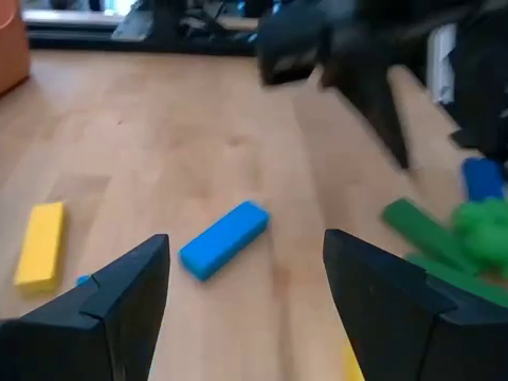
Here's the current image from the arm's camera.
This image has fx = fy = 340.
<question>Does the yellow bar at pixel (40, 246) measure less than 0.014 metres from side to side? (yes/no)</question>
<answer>No.</answer>
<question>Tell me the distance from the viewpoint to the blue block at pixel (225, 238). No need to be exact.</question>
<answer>Somewhere near 0.25 metres.</answer>
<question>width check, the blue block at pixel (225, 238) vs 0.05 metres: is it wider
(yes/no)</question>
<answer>No.</answer>
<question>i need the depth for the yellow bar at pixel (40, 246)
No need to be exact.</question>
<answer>Around 0.24 metres.</answer>
